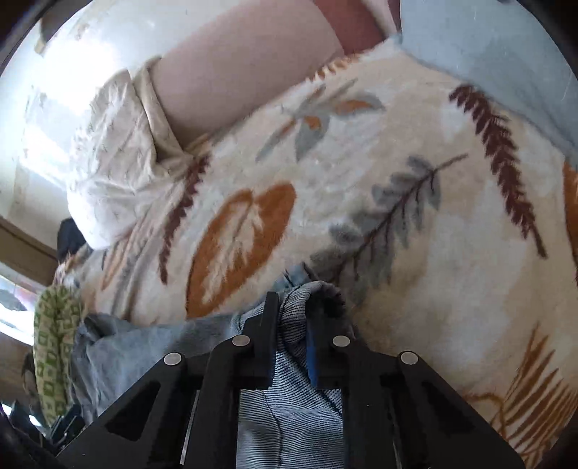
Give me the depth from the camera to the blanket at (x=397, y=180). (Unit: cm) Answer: That's 15.4 cm.
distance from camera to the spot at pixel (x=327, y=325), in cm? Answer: Roughly 8.8 cm from the viewpoint.
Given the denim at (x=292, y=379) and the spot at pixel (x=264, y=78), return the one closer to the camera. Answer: The denim at (x=292, y=379) is closer to the camera.
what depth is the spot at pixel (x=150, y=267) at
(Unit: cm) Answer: Estimated at 27.8 cm.
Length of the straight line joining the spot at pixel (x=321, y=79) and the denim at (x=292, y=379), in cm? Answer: Best guess: 36.7 cm.
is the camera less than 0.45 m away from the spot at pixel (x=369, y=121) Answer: Yes.
